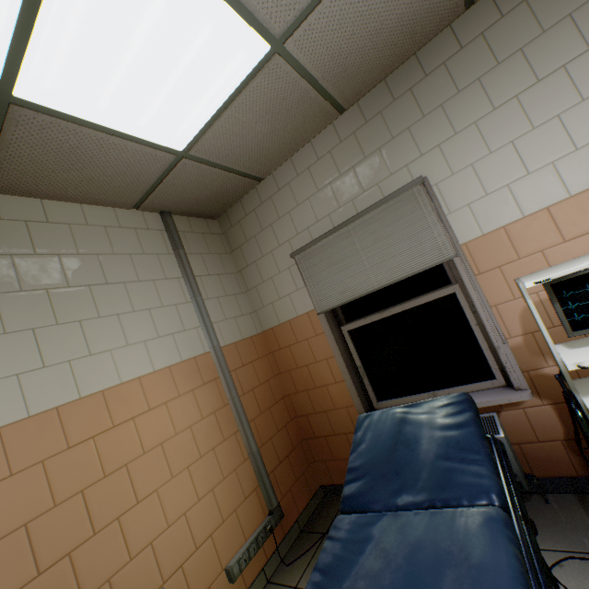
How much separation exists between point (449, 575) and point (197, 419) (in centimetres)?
193

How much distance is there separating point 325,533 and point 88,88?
11.6 ft

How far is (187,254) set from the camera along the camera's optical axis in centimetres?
296

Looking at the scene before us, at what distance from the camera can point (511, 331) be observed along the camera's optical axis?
210 cm

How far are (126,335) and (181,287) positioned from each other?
69 centimetres

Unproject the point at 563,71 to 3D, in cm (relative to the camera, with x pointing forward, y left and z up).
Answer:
(180, -165, 136)

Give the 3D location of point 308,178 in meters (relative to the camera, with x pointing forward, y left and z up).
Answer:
(2.80, -0.14, 1.11)

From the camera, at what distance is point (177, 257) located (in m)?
2.83

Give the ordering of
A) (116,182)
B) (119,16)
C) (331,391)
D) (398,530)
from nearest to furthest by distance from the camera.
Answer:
(398,530) < (119,16) < (116,182) < (331,391)

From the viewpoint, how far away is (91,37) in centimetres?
132

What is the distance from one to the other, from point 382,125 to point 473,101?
634 mm

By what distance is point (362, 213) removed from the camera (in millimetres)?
2461

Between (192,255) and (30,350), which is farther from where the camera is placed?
(192,255)

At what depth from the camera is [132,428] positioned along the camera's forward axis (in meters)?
2.01

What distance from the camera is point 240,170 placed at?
2742 mm

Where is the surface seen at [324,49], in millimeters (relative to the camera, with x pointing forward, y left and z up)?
(1852, -188, 1542)

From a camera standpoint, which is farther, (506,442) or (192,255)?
(192,255)

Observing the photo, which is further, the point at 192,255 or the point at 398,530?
the point at 192,255

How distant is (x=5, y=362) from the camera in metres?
1.66

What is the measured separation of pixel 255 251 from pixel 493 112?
2316mm

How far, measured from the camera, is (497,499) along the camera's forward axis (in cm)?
117

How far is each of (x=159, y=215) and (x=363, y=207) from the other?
1951mm

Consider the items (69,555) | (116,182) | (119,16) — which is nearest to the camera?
(119,16)
